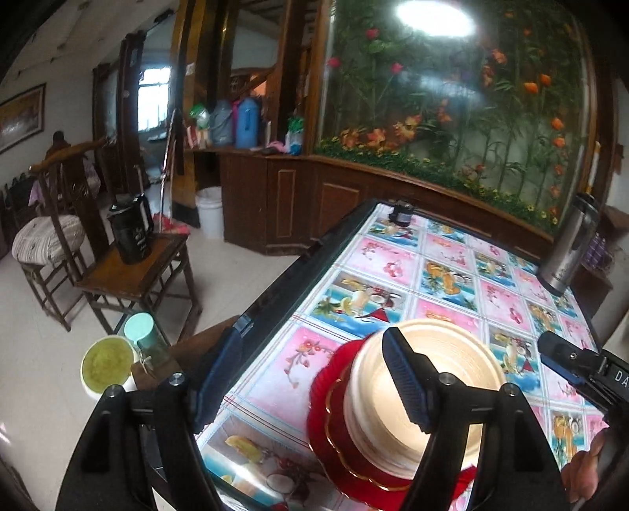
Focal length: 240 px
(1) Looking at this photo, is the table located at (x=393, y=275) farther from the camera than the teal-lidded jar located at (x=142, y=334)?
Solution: yep
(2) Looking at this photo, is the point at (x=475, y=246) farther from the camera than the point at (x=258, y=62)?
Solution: nope
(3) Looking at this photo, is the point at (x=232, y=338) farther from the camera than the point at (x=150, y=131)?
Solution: nope
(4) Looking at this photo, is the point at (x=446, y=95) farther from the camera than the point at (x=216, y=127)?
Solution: nope
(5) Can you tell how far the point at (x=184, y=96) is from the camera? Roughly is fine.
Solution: 1380mm
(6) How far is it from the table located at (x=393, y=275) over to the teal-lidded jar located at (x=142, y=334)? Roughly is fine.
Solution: 458mm
